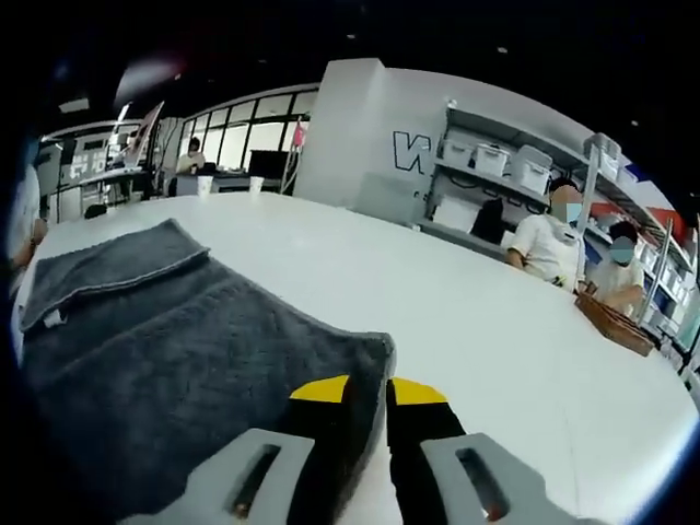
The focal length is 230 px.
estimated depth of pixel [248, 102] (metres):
3.38
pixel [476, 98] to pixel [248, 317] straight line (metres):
2.95
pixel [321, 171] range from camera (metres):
2.53
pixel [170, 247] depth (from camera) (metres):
0.26
